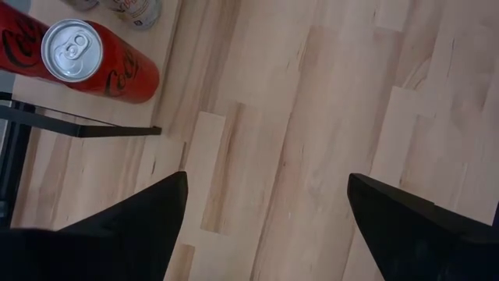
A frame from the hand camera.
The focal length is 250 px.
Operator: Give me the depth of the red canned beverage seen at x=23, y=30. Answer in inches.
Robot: Approx. 9.6 in.
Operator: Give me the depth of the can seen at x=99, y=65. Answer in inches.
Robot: Approx. 8.5 in.
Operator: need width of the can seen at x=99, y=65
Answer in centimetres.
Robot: Approx. 5.8 cm.
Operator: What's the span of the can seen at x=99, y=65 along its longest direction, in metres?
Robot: Approx. 0.119 m.
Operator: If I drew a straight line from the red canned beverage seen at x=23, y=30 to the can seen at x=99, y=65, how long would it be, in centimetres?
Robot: Approx. 10.3 cm.
